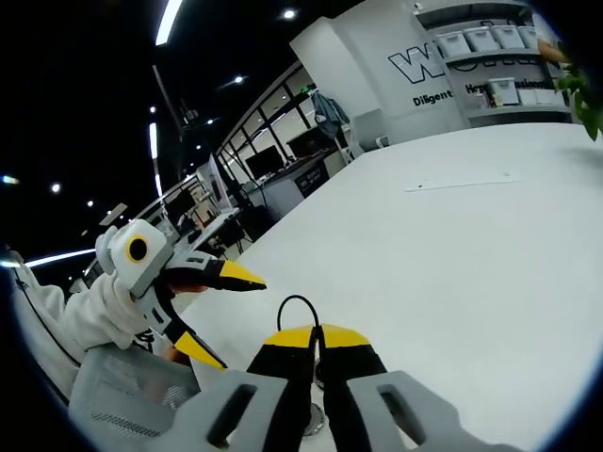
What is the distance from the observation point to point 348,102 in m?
2.029

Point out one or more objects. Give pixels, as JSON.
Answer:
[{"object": "black rubber ring", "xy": [297, 298]}]

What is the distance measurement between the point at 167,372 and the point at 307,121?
3.870 meters

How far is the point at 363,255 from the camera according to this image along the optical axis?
32.3 cm

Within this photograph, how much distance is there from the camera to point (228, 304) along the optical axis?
0.398m

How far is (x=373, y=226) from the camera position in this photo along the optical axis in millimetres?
382

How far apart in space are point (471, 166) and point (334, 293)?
456 millimetres

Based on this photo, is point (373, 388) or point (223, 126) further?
point (223, 126)

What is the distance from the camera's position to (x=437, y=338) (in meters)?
0.145

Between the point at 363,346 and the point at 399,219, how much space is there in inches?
12.75

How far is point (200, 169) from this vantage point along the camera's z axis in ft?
14.367

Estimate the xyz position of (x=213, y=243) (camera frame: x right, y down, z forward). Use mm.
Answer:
(-1811, 215, 3384)

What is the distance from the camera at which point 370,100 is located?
1873 mm

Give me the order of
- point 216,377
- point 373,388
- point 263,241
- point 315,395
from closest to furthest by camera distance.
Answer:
point 373,388 → point 315,395 → point 216,377 → point 263,241

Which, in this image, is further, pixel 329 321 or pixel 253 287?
pixel 329 321

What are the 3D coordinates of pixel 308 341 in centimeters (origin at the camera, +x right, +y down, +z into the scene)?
(-0.1, 5.0, 8.2)

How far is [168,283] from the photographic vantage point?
0.606 feet

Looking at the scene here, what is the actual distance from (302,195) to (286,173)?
12.50 inches
